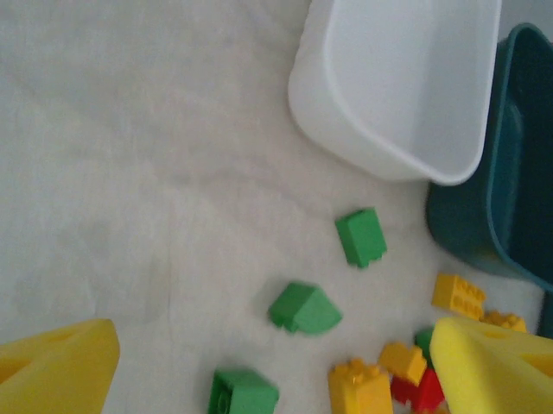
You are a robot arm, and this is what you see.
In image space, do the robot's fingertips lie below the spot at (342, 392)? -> no
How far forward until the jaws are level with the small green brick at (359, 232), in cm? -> 16.0
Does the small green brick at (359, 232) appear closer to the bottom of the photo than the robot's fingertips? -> no
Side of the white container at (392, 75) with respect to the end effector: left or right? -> right
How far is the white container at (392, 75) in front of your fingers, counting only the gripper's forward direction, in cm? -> 26.9
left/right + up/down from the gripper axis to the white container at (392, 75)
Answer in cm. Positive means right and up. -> +11.3, +4.6
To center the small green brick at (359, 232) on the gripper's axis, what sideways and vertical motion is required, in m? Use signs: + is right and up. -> +0.068, -0.060
